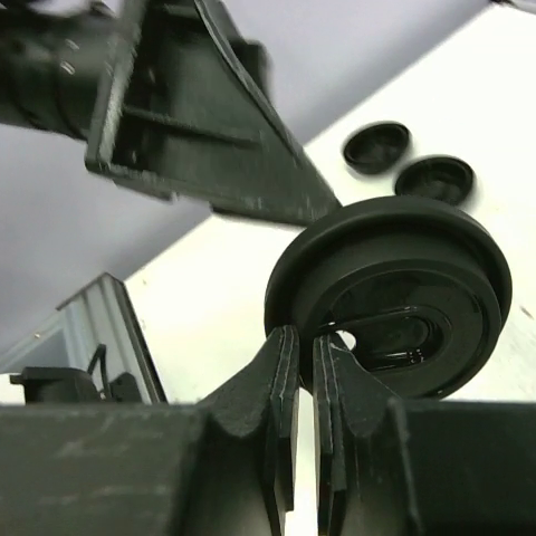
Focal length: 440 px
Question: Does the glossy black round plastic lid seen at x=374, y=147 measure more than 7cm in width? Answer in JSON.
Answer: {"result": true}

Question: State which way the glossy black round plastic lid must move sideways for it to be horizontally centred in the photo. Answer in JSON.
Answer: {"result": "left"}

